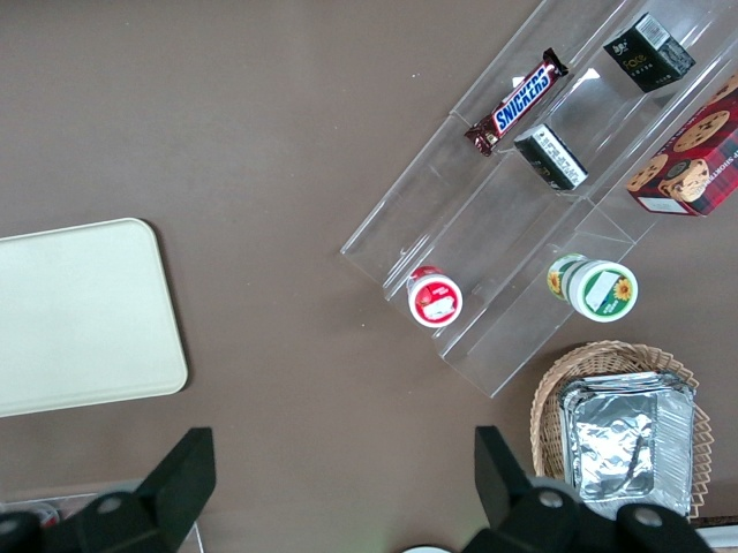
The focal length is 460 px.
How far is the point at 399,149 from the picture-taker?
59.3 cm

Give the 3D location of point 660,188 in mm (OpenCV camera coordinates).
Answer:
(285, -85, 463)

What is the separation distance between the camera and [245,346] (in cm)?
64.8

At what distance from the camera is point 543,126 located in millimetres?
421

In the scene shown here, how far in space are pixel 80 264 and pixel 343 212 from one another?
0.37 meters

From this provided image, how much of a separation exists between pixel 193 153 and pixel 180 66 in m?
0.11

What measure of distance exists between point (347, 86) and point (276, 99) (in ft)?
0.30

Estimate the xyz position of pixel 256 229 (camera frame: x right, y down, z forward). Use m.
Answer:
(-0.161, -0.058, 0.616)

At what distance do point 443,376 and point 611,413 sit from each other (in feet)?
0.70

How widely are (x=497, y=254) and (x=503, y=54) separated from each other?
248mm

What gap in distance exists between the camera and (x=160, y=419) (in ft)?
2.21

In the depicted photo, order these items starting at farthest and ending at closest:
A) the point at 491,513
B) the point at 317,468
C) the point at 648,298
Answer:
the point at 317,468, the point at 648,298, the point at 491,513

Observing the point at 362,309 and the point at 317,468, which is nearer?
the point at 362,309

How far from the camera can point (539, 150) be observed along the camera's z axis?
42.4cm

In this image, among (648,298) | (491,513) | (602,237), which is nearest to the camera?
(491,513)

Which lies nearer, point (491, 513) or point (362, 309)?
point (491, 513)

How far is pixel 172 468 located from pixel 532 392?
24.51 inches

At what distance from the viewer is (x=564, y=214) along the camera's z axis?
0.59 metres

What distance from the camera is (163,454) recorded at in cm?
68.2

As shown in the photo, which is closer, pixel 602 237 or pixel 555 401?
pixel 602 237

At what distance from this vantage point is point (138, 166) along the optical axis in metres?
0.60

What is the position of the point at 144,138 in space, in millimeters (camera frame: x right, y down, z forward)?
(-300, -175, 597)

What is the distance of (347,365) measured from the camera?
648mm
